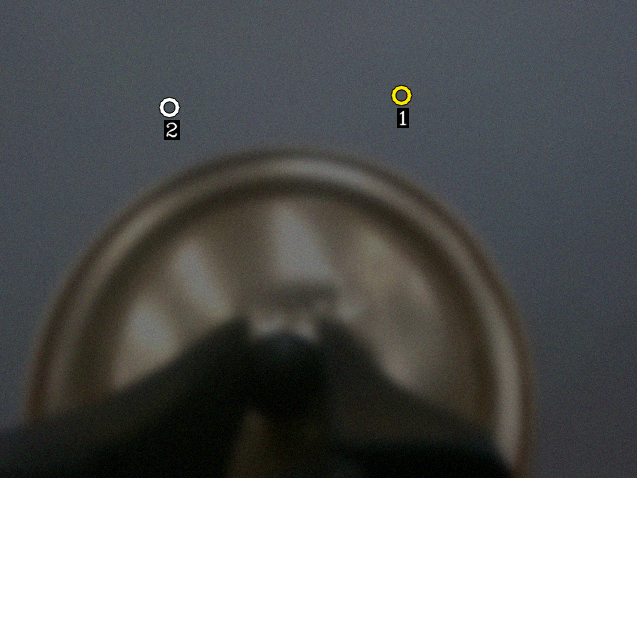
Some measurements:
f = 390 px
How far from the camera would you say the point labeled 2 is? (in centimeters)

Approximately 28 centimeters.

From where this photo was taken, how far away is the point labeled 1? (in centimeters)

Approximately 29 centimeters.

